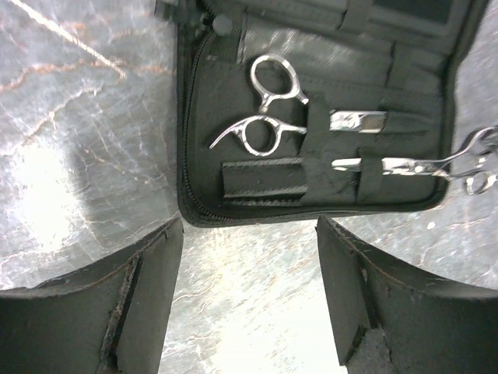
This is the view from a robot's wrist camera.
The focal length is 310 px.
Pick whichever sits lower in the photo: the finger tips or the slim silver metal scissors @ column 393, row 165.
In the photo, the finger tips appear lower than the slim silver metal scissors @ column 393, row 165.
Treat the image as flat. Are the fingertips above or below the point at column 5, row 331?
The fingertips appear above the point at column 5, row 331 in the image.
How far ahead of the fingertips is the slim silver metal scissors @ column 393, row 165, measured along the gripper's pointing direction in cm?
Still 7.2 cm.
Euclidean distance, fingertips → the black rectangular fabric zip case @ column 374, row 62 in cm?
My estimate: 15.3 cm.
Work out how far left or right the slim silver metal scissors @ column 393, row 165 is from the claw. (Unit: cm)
My estimate is 10.3 cm right.
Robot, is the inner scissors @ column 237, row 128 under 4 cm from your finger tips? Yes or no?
No.
